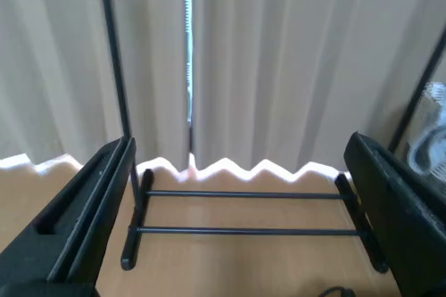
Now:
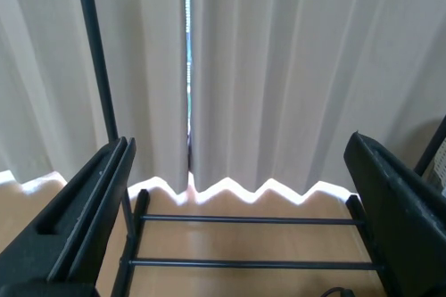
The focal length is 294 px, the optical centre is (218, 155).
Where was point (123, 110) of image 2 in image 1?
[131, 93]
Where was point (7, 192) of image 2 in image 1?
[21, 173]
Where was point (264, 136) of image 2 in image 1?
[258, 118]
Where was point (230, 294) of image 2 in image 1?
[228, 256]
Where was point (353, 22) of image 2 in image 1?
[335, 12]
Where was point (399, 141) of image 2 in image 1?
[382, 123]
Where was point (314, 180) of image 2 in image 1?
[305, 161]
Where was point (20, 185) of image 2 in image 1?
[35, 166]
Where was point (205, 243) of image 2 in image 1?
[205, 214]
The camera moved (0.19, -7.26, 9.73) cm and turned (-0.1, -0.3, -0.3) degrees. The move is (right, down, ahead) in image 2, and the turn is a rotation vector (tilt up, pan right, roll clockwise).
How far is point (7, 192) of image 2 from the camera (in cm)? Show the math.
Same point in image 1: (21, 173)
Lens distortion: small
Without the rotation = (21, 173) rotated by (0.1, 0.3, 0.3) degrees = (23, 171)
Disparity in y = 171 − 192 = -21 px
Pixels from centre = 171 − 155 = 16 px
Depth = (focal length × move down − pixels from centre × move ahead) ÷ disparity = (294 × (-7.26) − 16 × 9.73) ÷ (-21) = (-2134.44 − 155.68) ÷ (-21) = -2290.12 ÷ (-21) = 109.1 cm
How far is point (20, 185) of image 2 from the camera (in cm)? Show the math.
Same point in image 1: (35, 166)
Lens distortion: small
Without the rotation = (35, 166) rotated by (0.1, 0.3, 0.3) degrees = (37, 165)
Disparity in y = 165 − 185 = -20 px
Pixels from centre = 165 − 155 = 10 px
Depth = (focal length × move down − pixels from centre × move ahead) ÷ disparity = (294 × (-7.26) − 10 × 9.73) ÷ (-20) = (-2134.44 − 97.3) ÷ (-20) = -2231.74 ÷ (-20) = 111.6 cm
